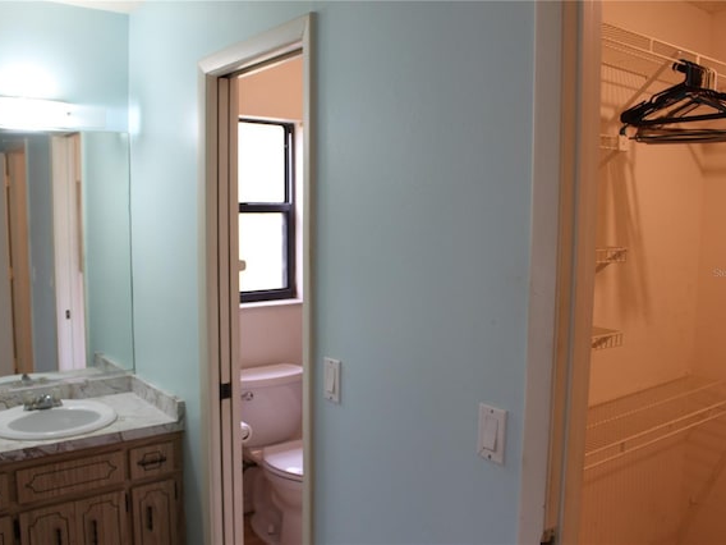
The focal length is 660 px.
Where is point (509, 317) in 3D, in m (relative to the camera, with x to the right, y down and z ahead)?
(0.28, 0.09, 1.26)

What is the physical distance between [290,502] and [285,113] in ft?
6.20

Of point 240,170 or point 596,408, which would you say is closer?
point 596,408

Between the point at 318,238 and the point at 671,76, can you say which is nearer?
the point at 318,238

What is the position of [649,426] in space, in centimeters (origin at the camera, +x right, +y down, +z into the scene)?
(93, 50, 214)

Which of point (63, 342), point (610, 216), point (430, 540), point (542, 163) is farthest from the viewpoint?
point (63, 342)

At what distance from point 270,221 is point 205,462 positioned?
1.53m

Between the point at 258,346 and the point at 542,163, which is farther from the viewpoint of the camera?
the point at 258,346

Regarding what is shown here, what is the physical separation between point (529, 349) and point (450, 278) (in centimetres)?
24

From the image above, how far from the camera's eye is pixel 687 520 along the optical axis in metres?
2.65

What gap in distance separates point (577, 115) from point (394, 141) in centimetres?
44

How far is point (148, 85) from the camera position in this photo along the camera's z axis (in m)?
2.65

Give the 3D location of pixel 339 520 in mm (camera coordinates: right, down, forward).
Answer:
(-62, 651, 1732)

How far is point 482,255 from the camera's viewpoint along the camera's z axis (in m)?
1.30

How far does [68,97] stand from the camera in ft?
8.86

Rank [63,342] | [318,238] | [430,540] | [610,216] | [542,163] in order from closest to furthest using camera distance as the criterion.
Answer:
[542,163] → [430,540] → [318,238] → [610,216] → [63,342]

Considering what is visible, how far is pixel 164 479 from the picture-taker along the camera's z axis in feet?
8.33

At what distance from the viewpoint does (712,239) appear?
2564mm

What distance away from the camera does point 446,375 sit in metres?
1.39

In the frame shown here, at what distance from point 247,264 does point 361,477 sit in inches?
80.4

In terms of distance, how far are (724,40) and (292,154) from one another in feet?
6.71

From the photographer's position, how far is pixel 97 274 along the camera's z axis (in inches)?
111

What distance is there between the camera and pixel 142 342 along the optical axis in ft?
9.23
